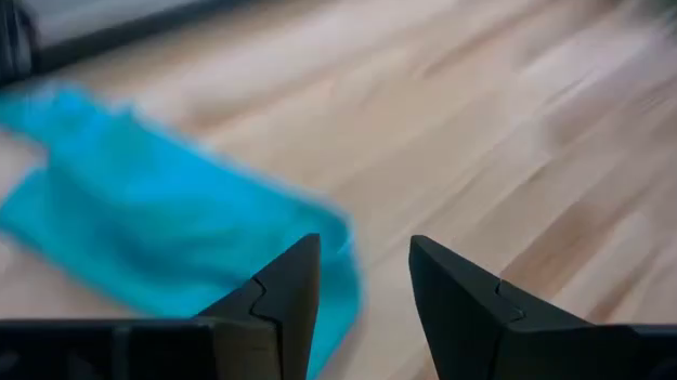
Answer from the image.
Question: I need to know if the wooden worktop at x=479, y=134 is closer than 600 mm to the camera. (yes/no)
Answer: Yes

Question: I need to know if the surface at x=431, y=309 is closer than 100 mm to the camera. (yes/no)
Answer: Yes

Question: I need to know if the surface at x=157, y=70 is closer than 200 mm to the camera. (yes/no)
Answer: No

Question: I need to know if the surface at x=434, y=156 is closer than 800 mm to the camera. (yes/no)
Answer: Yes

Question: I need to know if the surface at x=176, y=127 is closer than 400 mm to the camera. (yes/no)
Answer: Yes

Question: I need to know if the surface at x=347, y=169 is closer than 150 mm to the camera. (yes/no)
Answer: No

